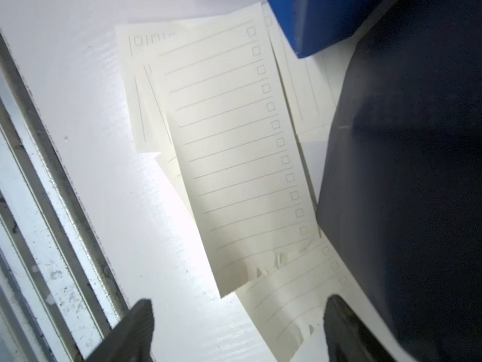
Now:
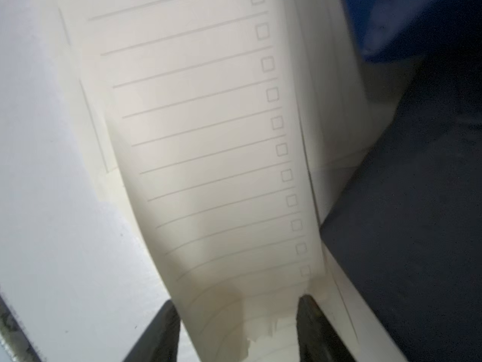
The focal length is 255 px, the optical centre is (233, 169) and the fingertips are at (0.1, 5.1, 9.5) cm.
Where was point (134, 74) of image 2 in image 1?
[183, 84]
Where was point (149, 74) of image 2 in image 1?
[191, 82]
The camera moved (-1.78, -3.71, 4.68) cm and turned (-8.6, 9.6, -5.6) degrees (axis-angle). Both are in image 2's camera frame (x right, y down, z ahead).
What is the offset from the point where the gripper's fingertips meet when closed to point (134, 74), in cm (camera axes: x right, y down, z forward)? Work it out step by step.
In image 1: (183, 84)
Lens distortion: small, but non-square pixels can throw off triangulation
Depth by eye ≈ 9.0 cm
Right of the camera ≈ -3.5 cm
Down from the camera ≈ -3.1 cm
From the fingertips = (right, down, depth) − fingertips = (-3.5, -3.1, 9.0) − (0.1, 5.1, 9.5) = (-3.6, -8.2, -0.5) cm
Between the fingers? no
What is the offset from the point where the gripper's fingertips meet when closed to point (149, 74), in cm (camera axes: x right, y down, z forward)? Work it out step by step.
In image 1: (191, 82)
Lens distortion: small, but non-square pixels can throw off triangulation
Depth by eye ≈ 9.0 cm
Right of the camera ≈ -3.0 cm
Down from the camera ≈ -3.1 cm
From the fingertips = (right, down, depth) − fingertips = (-3.0, -3.1, 9.0) − (0.1, 5.1, 9.5) = (-3.1, -8.2, -0.5) cm
Between the fingers? no
